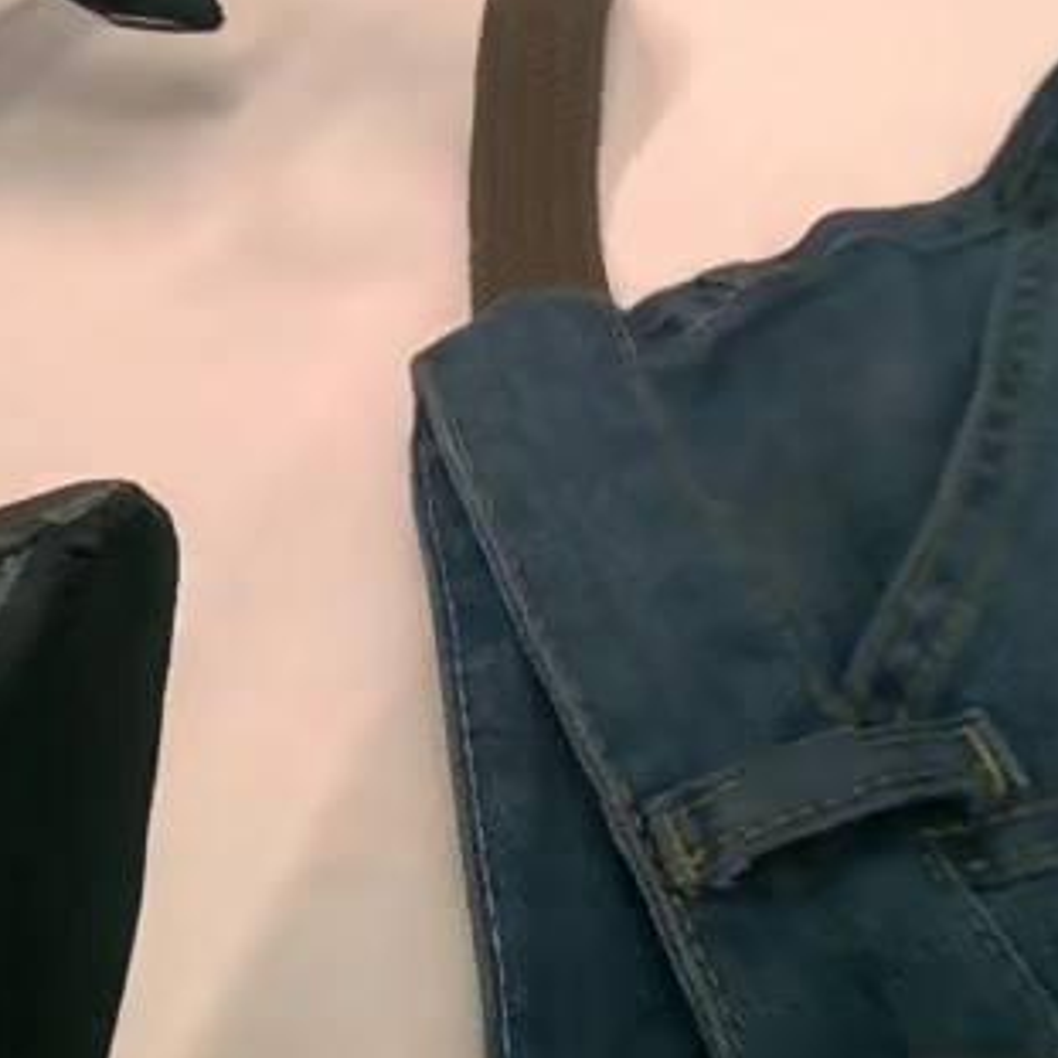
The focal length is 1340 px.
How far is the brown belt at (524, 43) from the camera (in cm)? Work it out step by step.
Physical span ~ 3.4 cm
Opposite edges: (479, 39), (605, 51)
Span in pixels = sqrt((605 - 479)**2 + (51 - 39)**2) = 127 px
Depth = focal length * physical span / span in pixels = 1340 * 3.4 / 127 = 35.9 cm
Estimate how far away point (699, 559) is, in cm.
21.0
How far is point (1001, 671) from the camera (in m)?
0.191
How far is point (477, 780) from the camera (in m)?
0.192
